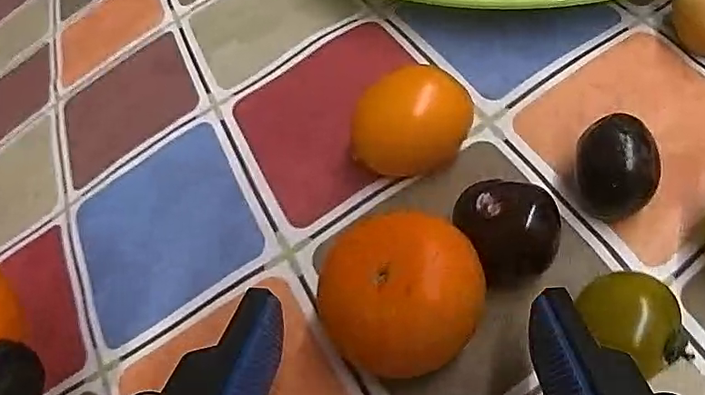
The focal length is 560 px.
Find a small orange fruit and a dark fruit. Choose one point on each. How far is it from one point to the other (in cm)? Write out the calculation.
Small orange fruit: pixel (399, 287), depth ≈ 11.5 cm
Dark fruit: pixel (511, 222), depth ≈ 12.9 cm
Gap across the image ≈ 2.9 cm
Depth gap = 12.9 - 11.5 = 1.4 cm
Straight-line distance = √(gap across the image² + depth gap²) = √(2.9² + 1.4²) = 3.2 cm
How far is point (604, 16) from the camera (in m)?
0.194
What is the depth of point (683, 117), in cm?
16.1
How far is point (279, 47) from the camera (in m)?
0.218
